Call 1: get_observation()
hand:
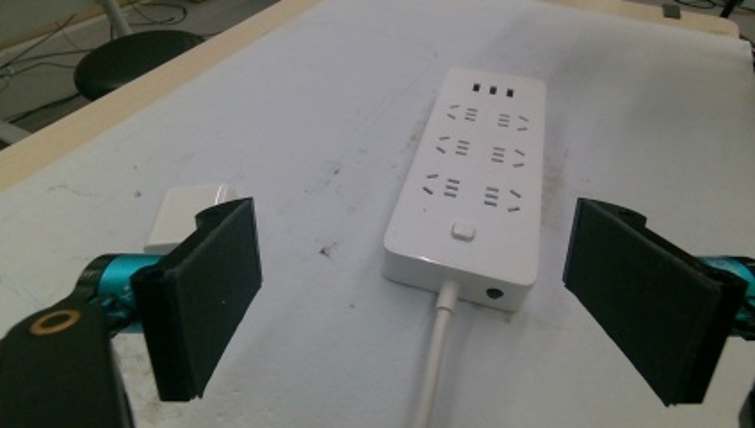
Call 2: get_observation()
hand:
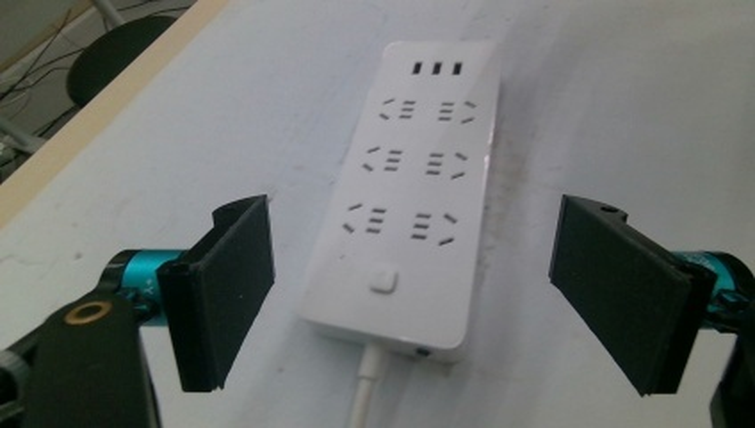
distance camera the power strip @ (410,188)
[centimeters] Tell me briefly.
Close to 22.2 cm.
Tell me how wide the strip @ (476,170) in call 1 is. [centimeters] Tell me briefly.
About 8.8 cm, judging by the image.
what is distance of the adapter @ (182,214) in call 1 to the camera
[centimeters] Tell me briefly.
Depth: 26.2 cm.
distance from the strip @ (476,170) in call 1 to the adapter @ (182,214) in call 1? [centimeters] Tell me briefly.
Somewhere around 20.1 cm.
